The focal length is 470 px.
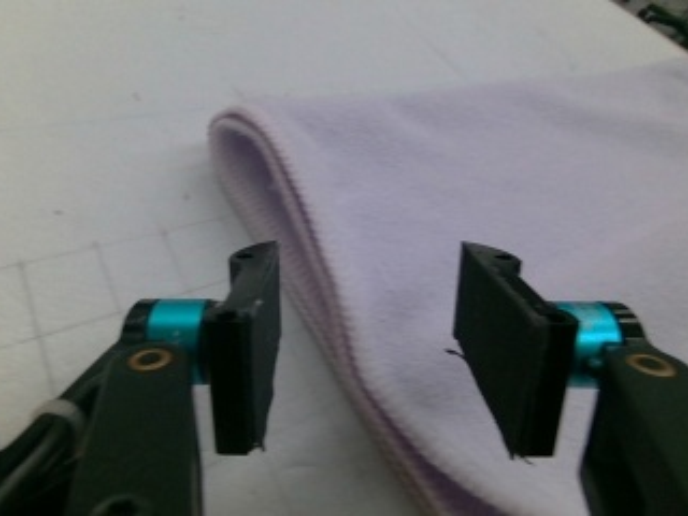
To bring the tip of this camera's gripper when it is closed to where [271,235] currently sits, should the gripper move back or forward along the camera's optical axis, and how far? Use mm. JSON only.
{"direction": "forward", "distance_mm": 29}

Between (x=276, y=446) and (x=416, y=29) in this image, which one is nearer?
(x=276, y=446)

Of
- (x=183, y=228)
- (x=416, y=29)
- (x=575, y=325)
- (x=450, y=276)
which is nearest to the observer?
(x=575, y=325)

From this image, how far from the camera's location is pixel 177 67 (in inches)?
7.84

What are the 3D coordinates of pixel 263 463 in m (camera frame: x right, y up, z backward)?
(-0.020, -0.050, -0.112)

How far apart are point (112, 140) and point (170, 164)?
0.022m

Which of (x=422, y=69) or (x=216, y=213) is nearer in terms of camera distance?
(x=216, y=213)

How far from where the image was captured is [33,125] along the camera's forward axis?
0.154 meters

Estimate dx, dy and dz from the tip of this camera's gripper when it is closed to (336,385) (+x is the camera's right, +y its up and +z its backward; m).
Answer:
(-0.008, -0.030, -0.018)

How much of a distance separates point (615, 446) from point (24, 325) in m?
0.129

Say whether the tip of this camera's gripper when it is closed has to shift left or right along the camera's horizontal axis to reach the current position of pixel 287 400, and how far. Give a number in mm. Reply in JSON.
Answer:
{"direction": "left", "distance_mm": 21}

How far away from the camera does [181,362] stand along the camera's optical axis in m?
0.067

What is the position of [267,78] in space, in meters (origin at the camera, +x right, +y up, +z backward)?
(-0.036, 0.084, -0.215)

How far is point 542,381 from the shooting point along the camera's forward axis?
0.074 meters

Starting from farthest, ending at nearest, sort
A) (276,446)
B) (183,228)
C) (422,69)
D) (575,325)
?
(422,69), (183,228), (276,446), (575,325)

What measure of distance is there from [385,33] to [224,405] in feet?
0.882

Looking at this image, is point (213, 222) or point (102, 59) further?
point (102, 59)

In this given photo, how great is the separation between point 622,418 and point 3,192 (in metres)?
0.162

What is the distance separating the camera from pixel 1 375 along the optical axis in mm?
105

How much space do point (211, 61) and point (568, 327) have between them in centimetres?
19.5

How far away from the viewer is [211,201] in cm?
15.8

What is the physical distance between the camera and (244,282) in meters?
0.082

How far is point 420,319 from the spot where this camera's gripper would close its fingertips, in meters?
0.038

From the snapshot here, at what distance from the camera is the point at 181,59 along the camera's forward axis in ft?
0.668

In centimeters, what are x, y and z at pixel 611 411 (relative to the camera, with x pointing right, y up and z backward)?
(3.8, -2.2, -6.8)

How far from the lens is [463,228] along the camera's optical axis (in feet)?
0.617
